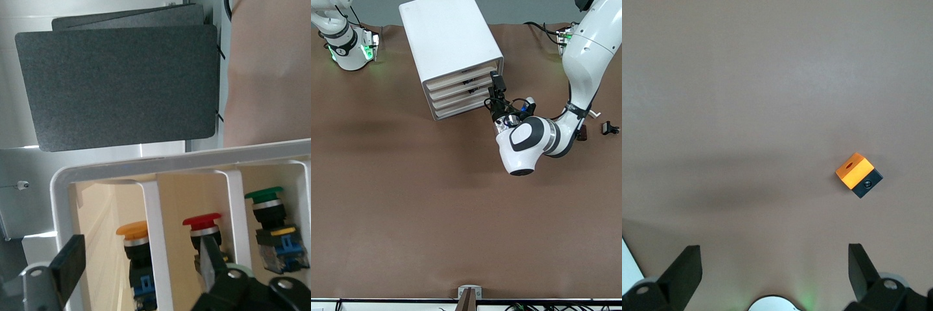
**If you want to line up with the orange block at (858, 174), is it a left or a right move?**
right

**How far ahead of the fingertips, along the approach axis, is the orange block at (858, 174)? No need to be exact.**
394 mm

